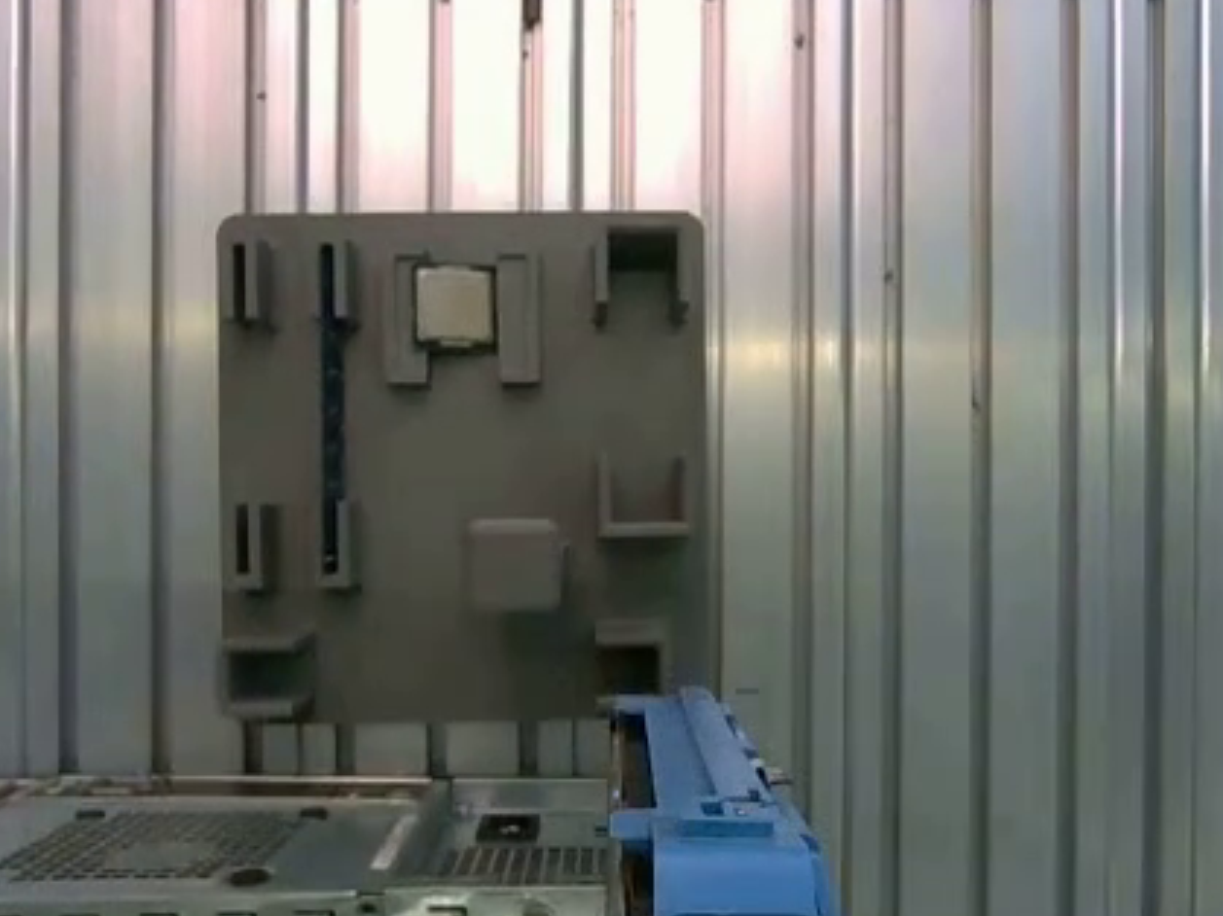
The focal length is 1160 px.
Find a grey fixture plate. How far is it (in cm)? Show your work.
Position in the image: (462, 462)
Edges: (464, 214), (464, 719)
Apparent span = 719 - 214 = 505 px
True span ≈ 21.6 cm
Depth = focal length × true span / apparent span = 1160 × 21.6 / 505 = 49.6 cm
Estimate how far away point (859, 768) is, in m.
0.509
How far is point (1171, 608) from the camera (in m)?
0.513
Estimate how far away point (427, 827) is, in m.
0.417
